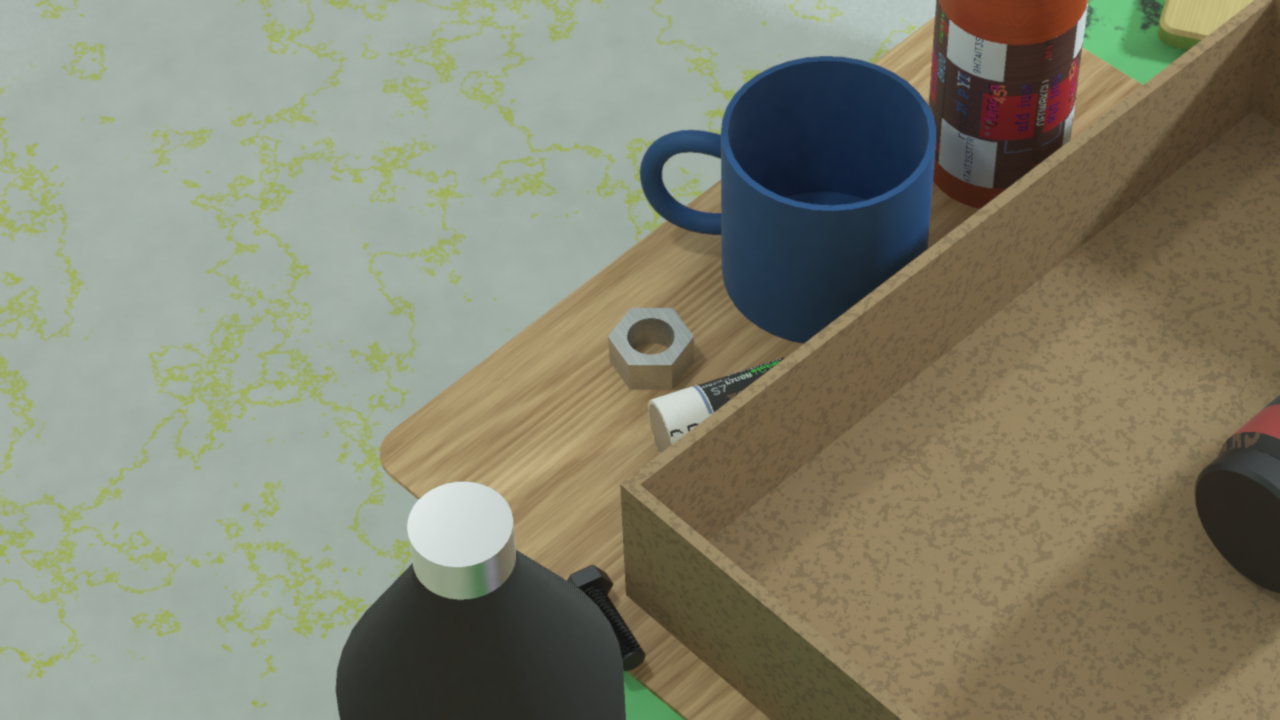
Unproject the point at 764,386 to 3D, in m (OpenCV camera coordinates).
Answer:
(0.050, 0.011, 1.142)

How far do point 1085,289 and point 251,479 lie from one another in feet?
3.393

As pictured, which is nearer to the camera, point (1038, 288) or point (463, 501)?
point (463, 501)

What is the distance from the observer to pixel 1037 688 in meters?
1.133

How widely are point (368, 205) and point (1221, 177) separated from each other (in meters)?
1.148

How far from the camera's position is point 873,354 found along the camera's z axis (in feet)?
3.915

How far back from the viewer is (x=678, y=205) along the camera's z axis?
126.6 centimetres

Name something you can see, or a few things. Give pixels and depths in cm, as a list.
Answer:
- nut (646, 332): 125.0 cm

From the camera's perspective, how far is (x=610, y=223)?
2.324 m

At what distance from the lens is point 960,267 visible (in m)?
1.205

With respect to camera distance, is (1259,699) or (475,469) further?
(475,469)

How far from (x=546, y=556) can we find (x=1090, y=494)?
228 millimetres

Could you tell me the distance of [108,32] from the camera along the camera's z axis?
2.483m

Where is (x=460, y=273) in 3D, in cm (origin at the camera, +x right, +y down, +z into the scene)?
(-14.4, -6.9, 229.4)

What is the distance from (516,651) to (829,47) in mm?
1666

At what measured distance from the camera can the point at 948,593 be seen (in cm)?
116.3

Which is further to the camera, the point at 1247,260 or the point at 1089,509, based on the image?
the point at 1247,260

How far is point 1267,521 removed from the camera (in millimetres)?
1124
